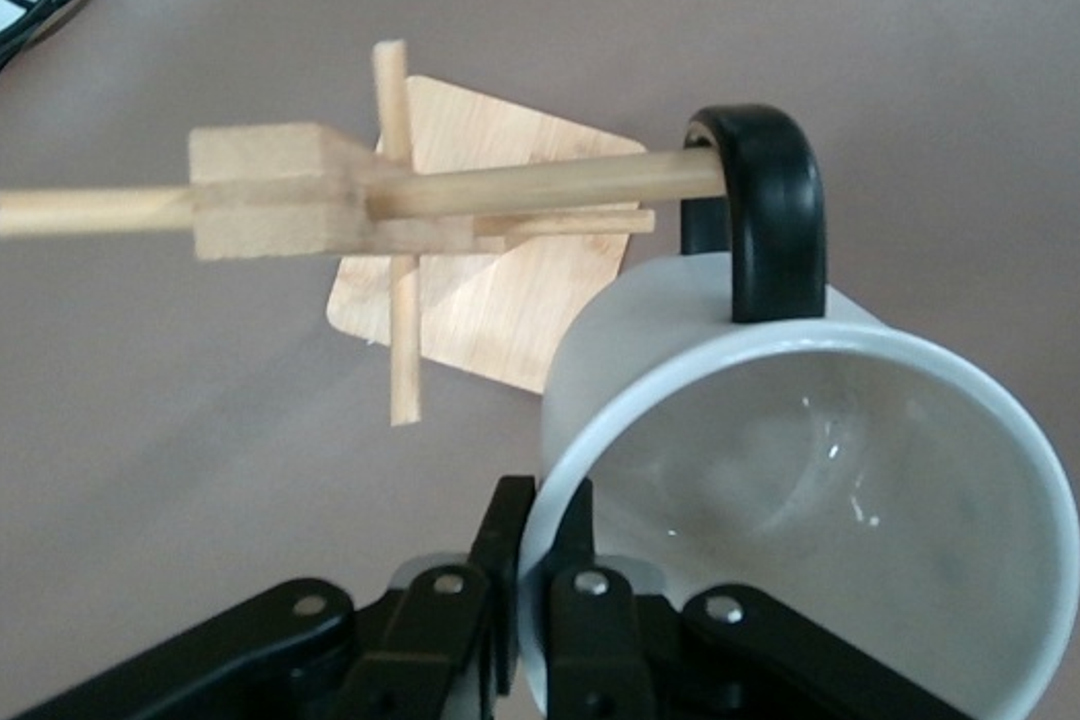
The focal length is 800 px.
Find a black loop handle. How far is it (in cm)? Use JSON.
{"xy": [766, 208], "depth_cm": 12.9}
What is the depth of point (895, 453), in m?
0.181
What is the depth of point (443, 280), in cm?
48.2
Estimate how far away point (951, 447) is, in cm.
16.2
